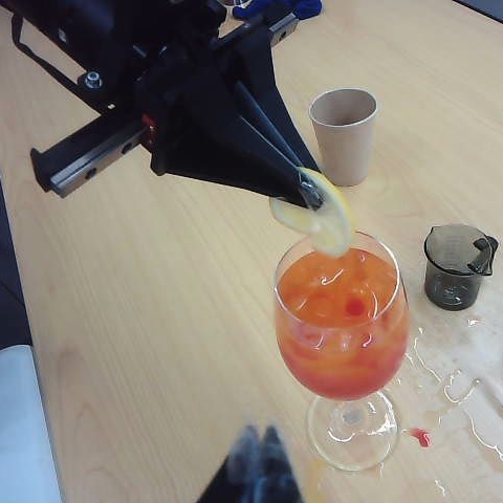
If this photo were flipped top-to-bottom, on which side of centre would the paper cup be: left or right?
A: left
B: right
=> B
If the image were rotated a full 360 degrees, which side would the paper cup be on, left or right?
A: left
B: right
=> B
